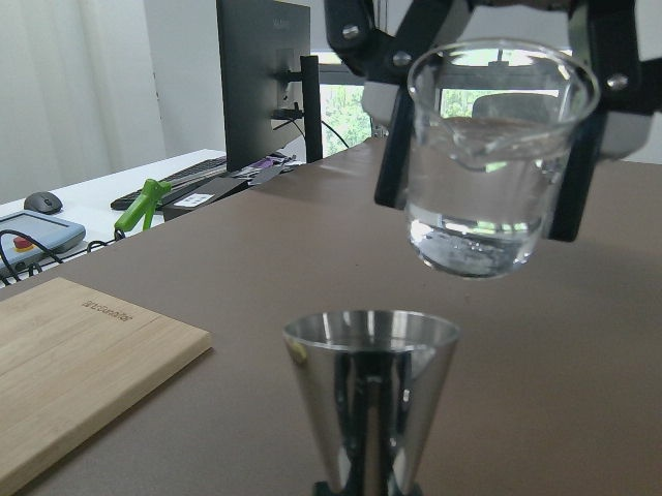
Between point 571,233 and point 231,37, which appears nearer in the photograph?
point 571,233

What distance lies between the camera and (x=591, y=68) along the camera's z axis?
0.133 meters

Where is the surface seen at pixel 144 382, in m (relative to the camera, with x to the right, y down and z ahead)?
(-0.154, 0.109, 0.395)

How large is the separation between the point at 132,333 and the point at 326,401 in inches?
16.04

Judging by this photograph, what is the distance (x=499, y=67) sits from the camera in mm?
129

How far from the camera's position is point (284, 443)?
35.0 cm

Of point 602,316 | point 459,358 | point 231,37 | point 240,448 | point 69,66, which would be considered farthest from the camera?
point 69,66

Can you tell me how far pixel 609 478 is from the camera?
31.7 centimetres

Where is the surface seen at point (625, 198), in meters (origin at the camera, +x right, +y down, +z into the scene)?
(0.521, -0.092, 0.851)

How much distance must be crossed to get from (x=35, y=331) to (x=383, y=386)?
47.1cm

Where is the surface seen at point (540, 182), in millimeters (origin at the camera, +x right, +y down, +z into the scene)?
(58, -19, 133)

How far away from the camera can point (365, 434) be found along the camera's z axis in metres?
0.095

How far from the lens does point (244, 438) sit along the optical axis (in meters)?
0.355

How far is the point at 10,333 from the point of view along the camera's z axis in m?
0.456

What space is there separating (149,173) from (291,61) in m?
0.590

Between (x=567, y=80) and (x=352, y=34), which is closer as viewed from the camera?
(x=567, y=80)

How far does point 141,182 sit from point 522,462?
126.8 centimetres

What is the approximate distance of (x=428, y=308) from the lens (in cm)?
52.1

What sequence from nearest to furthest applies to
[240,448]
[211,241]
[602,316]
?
[240,448] < [602,316] < [211,241]

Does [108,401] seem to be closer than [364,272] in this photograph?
Yes

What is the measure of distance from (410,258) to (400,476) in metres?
0.550

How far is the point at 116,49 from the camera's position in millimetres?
2227

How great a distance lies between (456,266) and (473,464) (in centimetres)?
24.0
